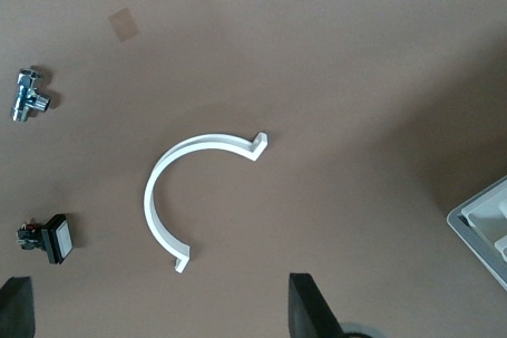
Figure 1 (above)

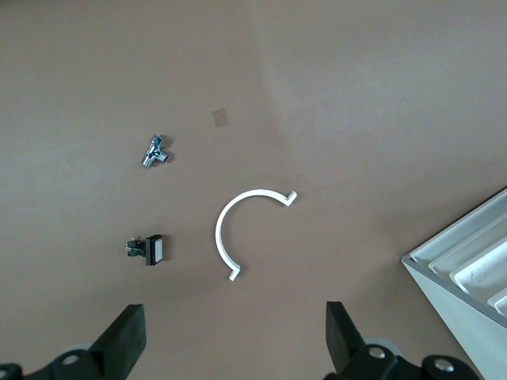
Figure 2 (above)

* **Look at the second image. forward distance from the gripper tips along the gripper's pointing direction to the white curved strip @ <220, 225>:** 38.9 centimetres.
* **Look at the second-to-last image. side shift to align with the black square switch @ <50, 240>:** Left 15.3 centimetres.
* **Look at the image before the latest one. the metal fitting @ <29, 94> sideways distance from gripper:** Left 16.4 centimetres.
